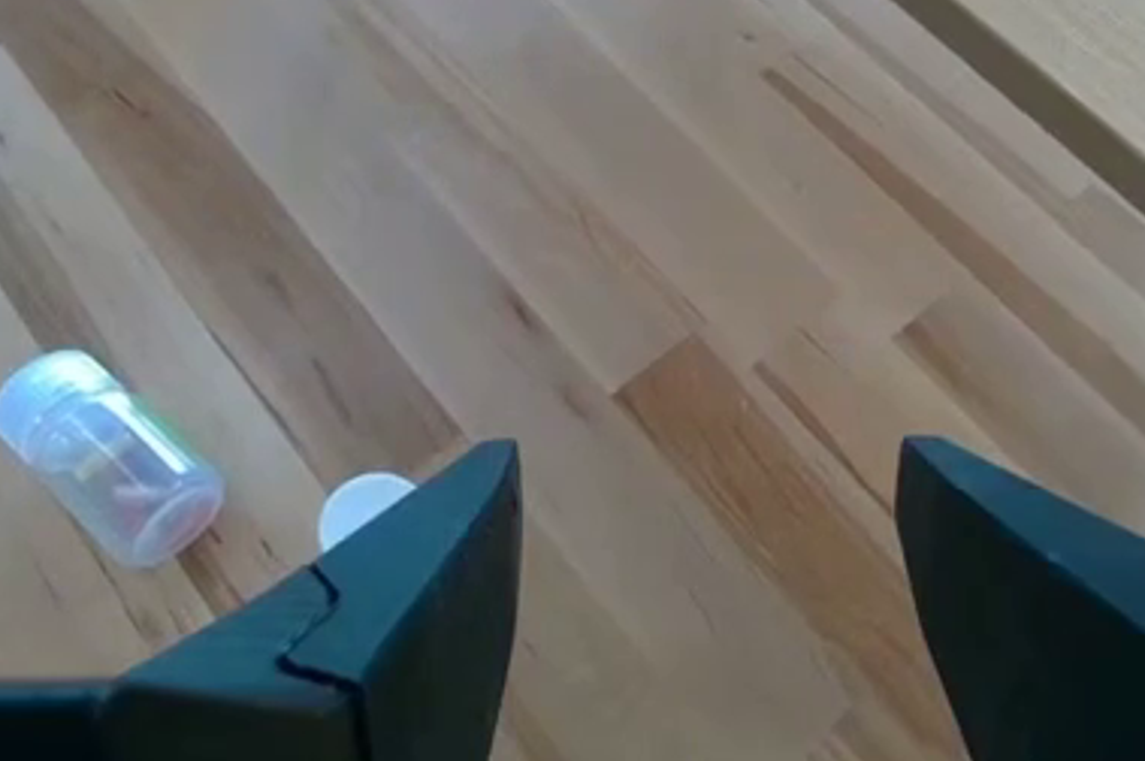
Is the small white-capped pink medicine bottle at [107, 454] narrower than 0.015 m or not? No.
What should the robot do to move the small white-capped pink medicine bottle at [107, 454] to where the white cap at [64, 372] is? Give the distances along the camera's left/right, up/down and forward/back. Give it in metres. left: 0.016, up: 0.022, forward: 0.007
